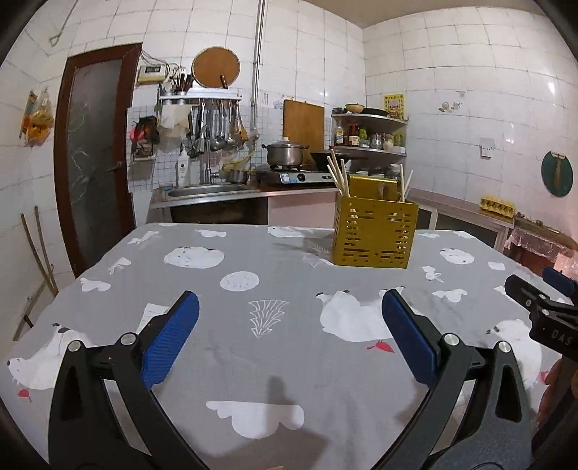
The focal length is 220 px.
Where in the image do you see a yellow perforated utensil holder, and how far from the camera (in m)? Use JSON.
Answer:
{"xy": [375, 235], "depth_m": 0.387}

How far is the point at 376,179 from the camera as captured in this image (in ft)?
1.419

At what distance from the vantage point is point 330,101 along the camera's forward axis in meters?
1.875

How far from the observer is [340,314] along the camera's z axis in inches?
10.74

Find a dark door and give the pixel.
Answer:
(94, 152)

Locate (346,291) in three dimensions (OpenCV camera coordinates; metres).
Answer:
(0.088, 0.093, 0.325)

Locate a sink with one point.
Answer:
(205,190)

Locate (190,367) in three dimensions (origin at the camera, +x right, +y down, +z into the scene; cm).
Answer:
(-9.6, 13.4, 17.4)

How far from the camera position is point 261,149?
164.3 cm

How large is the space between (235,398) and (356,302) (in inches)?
8.24

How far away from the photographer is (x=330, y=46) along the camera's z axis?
5.519 ft

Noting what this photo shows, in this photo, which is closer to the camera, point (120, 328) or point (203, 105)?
point (120, 328)

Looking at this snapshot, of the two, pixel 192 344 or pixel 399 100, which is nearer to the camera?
pixel 192 344

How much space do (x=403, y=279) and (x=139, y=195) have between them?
1.573 metres

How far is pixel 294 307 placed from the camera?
11.25 inches

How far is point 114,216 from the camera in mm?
1225

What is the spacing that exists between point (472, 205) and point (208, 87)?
2.089m

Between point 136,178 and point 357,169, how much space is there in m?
2.005

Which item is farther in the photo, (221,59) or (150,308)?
(221,59)

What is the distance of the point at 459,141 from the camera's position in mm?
1368

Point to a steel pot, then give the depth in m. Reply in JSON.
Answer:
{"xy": [285, 154], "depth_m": 1.377}
